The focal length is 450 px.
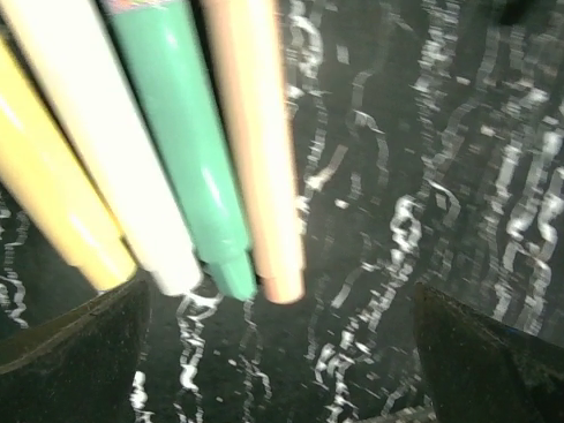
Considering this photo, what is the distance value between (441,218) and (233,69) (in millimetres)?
210

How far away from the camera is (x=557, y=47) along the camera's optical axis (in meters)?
0.358

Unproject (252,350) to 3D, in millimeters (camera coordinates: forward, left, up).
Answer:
(313, 21, -98)

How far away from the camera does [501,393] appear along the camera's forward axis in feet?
0.281

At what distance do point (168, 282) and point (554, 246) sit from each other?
0.371m

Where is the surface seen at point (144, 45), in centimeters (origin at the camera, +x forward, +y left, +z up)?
(20.5, 6.1, 7.4)

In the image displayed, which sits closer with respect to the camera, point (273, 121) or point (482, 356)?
point (482, 356)

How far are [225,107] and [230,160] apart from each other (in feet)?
0.092

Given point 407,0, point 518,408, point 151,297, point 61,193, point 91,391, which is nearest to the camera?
point 518,408

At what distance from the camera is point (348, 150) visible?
303 mm

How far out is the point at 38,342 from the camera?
0.091 metres

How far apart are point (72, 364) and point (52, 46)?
148mm

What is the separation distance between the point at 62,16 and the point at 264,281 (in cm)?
17.2

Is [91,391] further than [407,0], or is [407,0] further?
[407,0]

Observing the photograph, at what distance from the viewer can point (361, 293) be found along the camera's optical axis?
1.119 ft

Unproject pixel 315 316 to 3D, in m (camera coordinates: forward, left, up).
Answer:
(0.328, -0.025, -0.077)

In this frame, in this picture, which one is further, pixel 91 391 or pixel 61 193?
pixel 61 193

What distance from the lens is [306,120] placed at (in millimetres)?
283

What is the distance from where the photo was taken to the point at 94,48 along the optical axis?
198mm

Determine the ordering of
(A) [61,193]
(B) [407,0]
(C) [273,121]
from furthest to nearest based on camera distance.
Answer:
(B) [407,0], (C) [273,121], (A) [61,193]

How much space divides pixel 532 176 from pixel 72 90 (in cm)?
36.1

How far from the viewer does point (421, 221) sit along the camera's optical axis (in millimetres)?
347

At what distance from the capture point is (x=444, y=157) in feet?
1.113
